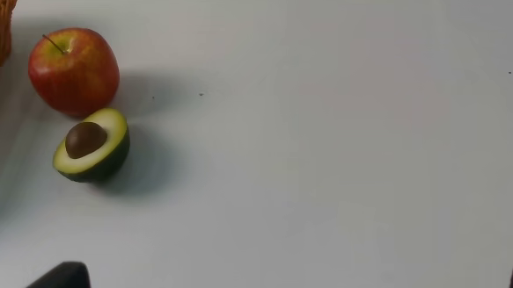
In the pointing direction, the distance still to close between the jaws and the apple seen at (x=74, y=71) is 0.379 m.
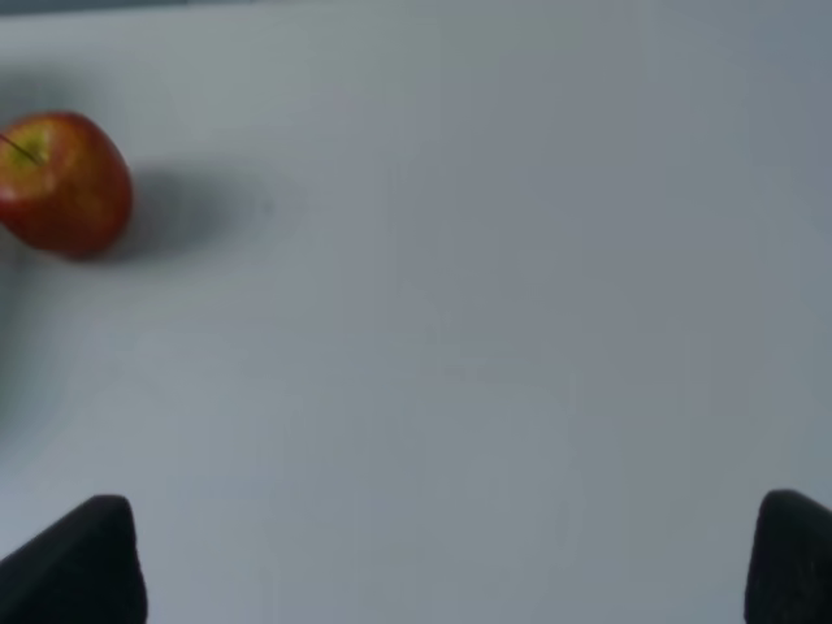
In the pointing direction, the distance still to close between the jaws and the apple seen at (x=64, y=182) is 0.346 m.
